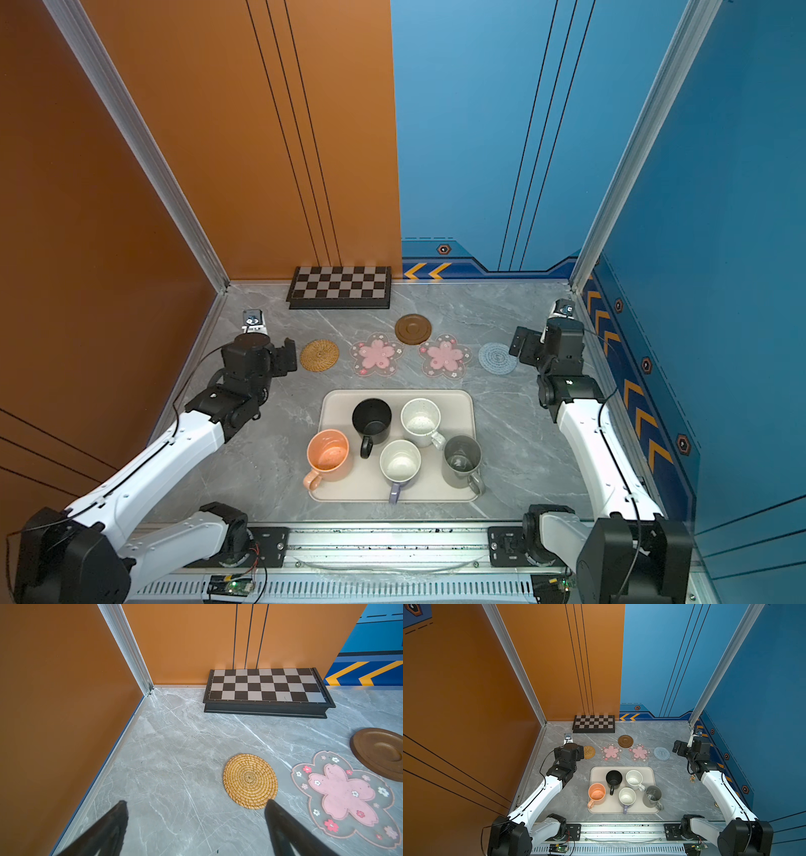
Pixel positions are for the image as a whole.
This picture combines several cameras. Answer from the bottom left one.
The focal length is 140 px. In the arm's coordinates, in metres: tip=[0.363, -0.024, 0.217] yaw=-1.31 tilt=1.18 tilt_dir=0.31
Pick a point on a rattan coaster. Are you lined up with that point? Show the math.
Rattan coaster: at (250, 780)
Spot straight below the gripper: (209, 838)
Offset right in the picture ≈ 0.092 m
Offset up in the picture ≈ 0.089 m
Picture right, in the arm's axes = (cos(yaw), sin(yaw)) = (cos(-1.31), sin(-1.31)) = (0.258, -0.966)
Picture up, in the arm's axes = (-sin(yaw), cos(yaw)) = (0.966, 0.258)
Move = offset right × picture right + offset up × picture up = 0.092 × (0.258, -0.966) + 0.089 × (0.966, 0.258) = (0.110, -0.066) m
Target = tip + move = (0.363, -0.024) + (0.110, -0.066) = (0.473, -0.090) m
Length of the move = √(0.110² + (-0.066)²) = 0.128 m
Lined up (within 0.02 m)? 0.128 ≥ 0.02, so no
